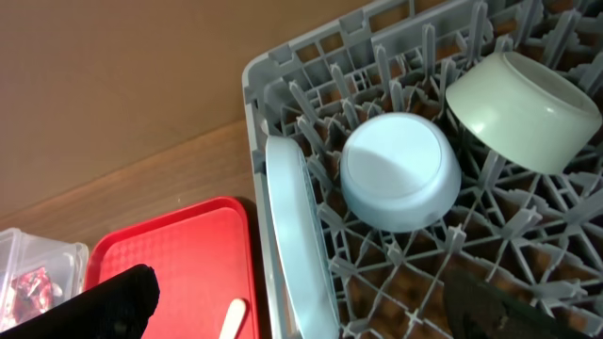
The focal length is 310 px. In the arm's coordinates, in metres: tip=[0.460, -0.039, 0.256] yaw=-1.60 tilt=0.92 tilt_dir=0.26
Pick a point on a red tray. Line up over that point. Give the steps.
Red tray: at (191, 243)
Where the gripper would land: (386, 302)
Gap right in the image ≈ -0.266 m
Gap up in the image ≈ 0.078 m
Image right, in the arm's axes = (cos(yaw), sin(yaw)) = (cos(-1.60), sin(-1.60)) = (-0.029, -1.000)
Image up, in the arm's axes = (-sin(yaw), cos(yaw)) = (1.000, -0.029)
Move = gap right × image right + gap up × image up = -0.266 × (-0.029, -1.000) + 0.078 × (1.000, -0.029) = (0.086, 0.264) m
New position = tip + move = (0.460, -0.039) + (0.086, 0.264) = (0.546, 0.225) m
Length of the move = √(0.086² + 0.264²) = 0.278 m
Lined up before moving (within 0.02 m)? 0.278 ≥ 0.02, so no
